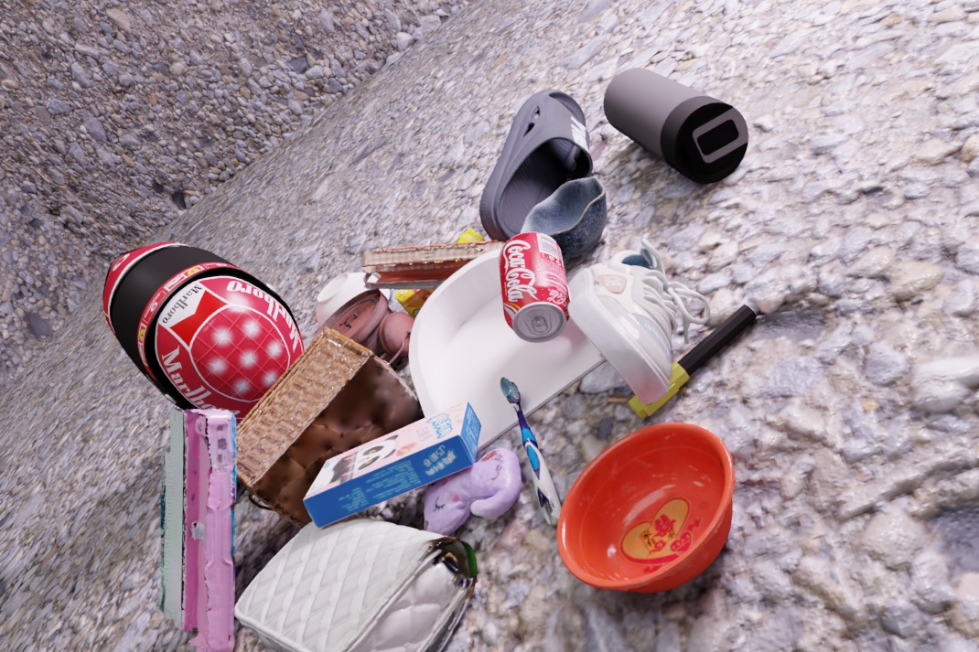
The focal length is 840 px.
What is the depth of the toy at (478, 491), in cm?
71.0
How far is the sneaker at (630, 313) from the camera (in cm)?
69.0
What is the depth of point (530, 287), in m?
0.78
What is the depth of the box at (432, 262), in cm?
102.4
